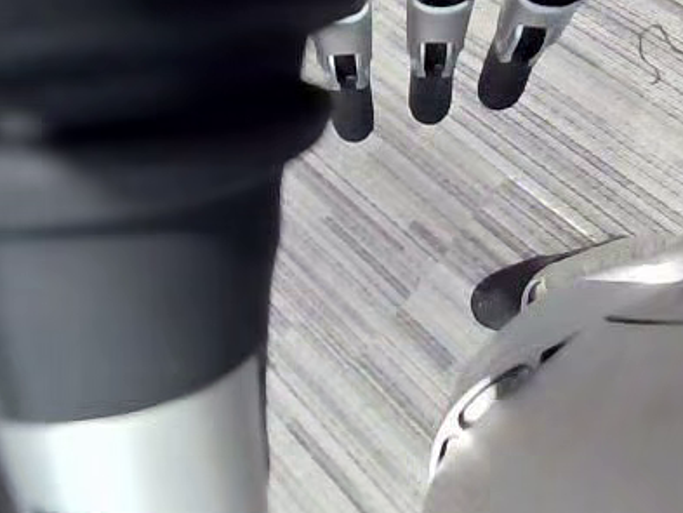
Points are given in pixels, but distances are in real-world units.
The direct distance between the spot at pixel (428, 388) and the spot at pixel (558, 480) works out to 0.515 m.
The camera is separated from the spot at pixel (621, 433) by 0.143 m.
The estimated depth of the spot at pixel (553, 228) from the camera is 0.603 m.
The depth of the spot at pixel (357, 289) is 0.704 m.
In this image, the depth of the spot at pixel (428, 388) is roughly 0.651 m.
From the camera's viewpoint, the farther of the spot at pixel (277, 451) and the spot at pixel (558, 480) is the spot at pixel (277, 451).
